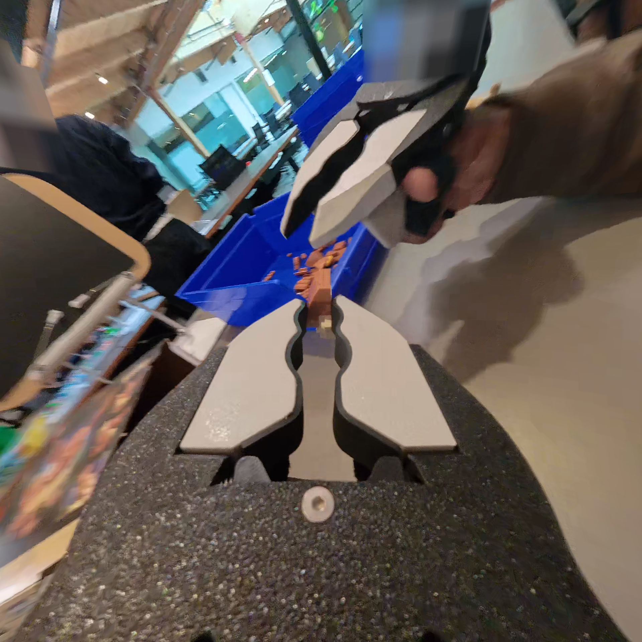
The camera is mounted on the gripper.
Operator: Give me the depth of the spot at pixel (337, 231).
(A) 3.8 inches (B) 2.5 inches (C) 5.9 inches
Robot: C
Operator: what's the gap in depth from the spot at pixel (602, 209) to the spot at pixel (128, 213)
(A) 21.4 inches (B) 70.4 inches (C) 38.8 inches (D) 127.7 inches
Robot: C
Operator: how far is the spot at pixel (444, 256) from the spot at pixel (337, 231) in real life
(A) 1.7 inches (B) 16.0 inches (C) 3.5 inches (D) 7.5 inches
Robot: D
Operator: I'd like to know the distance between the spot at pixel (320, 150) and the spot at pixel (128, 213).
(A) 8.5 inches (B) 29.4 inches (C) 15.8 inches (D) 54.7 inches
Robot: D
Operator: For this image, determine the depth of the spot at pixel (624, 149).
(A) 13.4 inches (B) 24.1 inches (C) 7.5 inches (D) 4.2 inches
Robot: C
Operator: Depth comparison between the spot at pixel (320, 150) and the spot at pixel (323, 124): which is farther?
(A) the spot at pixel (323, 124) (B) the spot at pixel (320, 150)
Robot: A
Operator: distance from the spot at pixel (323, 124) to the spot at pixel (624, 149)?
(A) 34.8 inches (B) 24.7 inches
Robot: A
